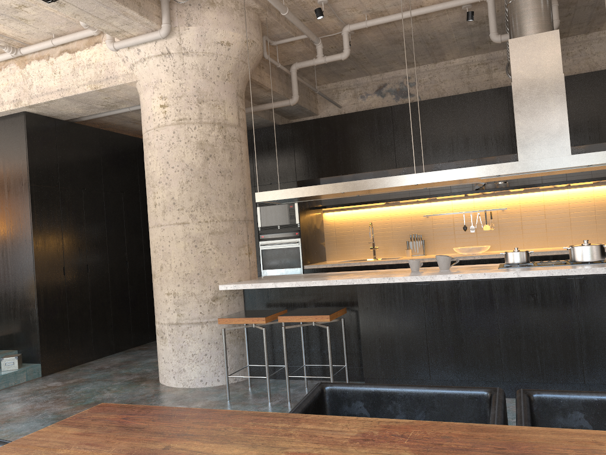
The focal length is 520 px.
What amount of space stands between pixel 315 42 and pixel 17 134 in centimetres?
358

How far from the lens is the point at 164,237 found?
16.6 feet

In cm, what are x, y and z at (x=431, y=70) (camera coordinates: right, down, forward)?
(192, -235, 785)

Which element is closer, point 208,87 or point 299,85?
point 208,87

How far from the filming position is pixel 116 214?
723cm

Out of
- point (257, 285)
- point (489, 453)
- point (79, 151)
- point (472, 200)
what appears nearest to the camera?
point (489, 453)

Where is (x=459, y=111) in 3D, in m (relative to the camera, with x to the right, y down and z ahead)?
(2.00, -1.49, 6.72)

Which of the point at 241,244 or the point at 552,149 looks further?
the point at 241,244

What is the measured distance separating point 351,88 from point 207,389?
5326mm

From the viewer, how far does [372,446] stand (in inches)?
53.0

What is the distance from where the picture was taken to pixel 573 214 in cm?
714

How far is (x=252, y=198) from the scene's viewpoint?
25.7ft

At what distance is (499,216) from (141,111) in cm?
504

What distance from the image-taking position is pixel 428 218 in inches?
310

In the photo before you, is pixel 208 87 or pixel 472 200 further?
pixel 472 200

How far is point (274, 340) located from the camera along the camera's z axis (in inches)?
198

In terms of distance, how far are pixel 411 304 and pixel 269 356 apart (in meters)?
1.59

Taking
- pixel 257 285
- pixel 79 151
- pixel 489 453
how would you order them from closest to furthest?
1. pixel 489 453
2. pixel 257 285
3. pixel 79 151

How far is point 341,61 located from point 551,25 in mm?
3652

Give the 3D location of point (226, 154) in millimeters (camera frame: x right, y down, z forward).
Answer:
(-751, -716, 5142)

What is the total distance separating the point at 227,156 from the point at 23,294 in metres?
2.97

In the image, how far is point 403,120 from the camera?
6.98m

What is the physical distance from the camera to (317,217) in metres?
8.25
